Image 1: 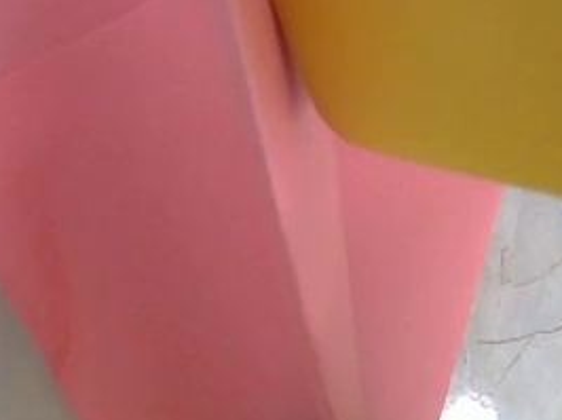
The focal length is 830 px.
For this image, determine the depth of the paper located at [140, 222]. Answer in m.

0.090 m or so.

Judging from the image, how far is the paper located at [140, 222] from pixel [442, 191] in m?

Close to 0.038 m.

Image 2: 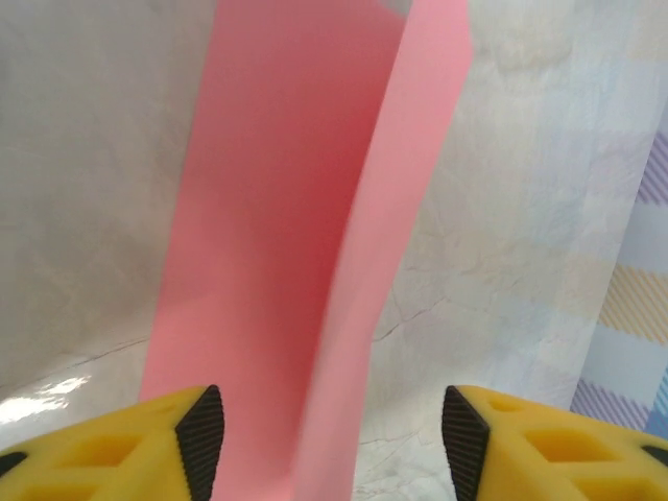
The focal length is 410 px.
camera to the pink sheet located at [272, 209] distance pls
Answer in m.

The pink sheet located at [272, 209] sits about 0.128 m away.

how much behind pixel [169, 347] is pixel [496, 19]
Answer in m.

It's 0.068 m farther away.

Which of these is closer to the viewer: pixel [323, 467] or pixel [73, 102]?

Pixel [73, 102] sits closer.

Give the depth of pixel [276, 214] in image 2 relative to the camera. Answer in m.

0.129 m or so.

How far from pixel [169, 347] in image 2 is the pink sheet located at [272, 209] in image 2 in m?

Estimated: 0.051 m.

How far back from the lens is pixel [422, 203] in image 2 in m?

About 0.182 m from the camera.

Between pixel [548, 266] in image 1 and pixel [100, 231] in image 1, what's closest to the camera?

Pixel [100, 231] in image 1 is in front.

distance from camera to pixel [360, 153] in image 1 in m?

It's 0.100 m away.

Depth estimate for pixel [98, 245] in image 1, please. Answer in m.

Close to 0.089 m.

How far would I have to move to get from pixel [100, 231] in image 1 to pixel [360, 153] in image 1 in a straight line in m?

Somewhere around 0.032 m.

